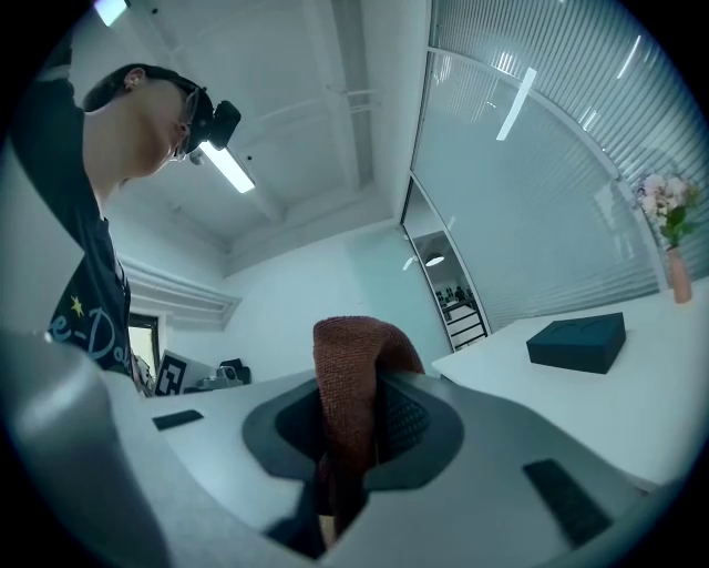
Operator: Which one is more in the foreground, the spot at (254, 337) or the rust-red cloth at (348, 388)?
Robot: the rust-red cloth at (348, 388)
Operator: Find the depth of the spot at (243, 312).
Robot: 230cm
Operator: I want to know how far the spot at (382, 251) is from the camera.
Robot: 225cm
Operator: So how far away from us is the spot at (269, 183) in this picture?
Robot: 212cm
